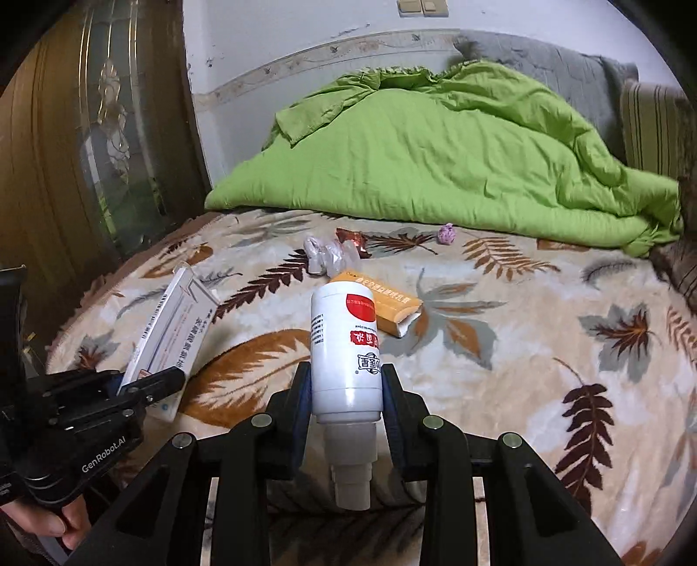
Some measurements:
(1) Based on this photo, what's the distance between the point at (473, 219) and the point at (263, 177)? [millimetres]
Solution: 496 millimetres
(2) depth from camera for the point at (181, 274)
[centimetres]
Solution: 16.8 centimetres
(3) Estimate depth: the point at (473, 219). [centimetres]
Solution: 42.4 centimetres
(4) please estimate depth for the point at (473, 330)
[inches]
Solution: 9.3 inches
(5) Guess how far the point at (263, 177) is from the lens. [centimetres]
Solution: 60.0 centimetres
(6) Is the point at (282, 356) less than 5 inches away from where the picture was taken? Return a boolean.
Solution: false
